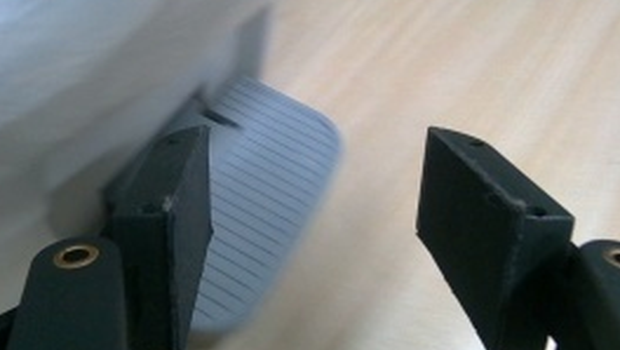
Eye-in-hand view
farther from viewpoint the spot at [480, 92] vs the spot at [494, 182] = spot at [480, 92]
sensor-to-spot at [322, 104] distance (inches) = 6.9
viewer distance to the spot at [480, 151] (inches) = 3.6
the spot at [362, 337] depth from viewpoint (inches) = 5.3
